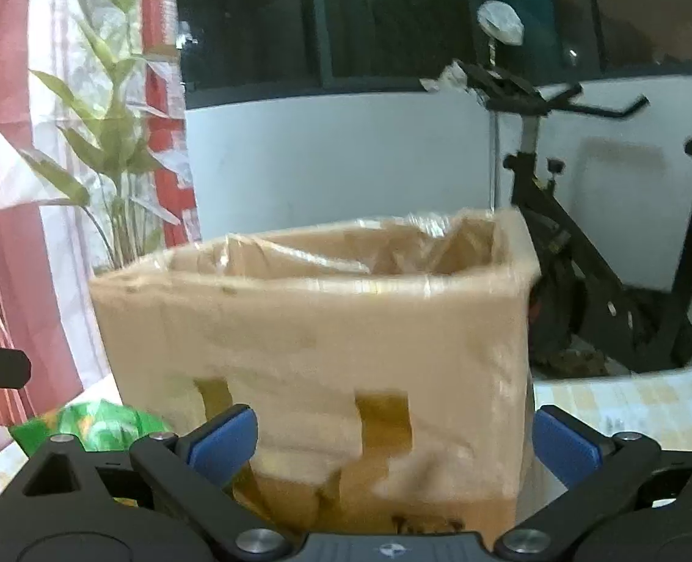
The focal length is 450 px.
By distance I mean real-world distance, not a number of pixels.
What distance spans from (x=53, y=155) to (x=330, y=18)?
3.855ft

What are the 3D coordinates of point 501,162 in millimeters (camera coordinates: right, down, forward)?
(594, -468, 1660)

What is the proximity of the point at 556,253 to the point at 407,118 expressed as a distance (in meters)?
0.686

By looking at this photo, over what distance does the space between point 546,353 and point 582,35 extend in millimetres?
1166

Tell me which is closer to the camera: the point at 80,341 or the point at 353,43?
the point at 80,341

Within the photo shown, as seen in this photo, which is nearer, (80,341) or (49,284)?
(49,284)

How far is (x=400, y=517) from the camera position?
25.4 centimetres

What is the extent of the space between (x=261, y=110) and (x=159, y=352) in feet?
3.685

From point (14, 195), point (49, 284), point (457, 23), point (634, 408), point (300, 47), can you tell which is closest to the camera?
point (634, 408)

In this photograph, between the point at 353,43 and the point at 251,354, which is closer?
the point at 251,354

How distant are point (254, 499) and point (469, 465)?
15.7 centimetres

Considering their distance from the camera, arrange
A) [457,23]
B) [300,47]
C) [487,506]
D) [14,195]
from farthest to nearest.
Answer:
[457,23]
[300,47]
[14,195]
[487,506]

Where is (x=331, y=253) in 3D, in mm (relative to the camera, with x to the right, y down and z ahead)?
(-13, -26, 433)

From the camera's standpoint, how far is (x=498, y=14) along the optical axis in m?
1.496

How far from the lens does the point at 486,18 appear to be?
4.979 feet

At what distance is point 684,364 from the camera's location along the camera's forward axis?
3.055ft

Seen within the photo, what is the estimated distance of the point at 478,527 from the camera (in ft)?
0.777

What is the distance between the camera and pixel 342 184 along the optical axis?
1.415 meters

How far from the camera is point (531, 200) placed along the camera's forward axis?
125.8 cm

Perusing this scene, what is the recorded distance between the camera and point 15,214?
21.80 inches

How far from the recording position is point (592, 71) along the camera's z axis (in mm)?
1332

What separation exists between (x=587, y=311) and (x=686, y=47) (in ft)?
2.917

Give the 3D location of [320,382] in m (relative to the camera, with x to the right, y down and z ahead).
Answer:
(-0.014, 0.054, 0.240)
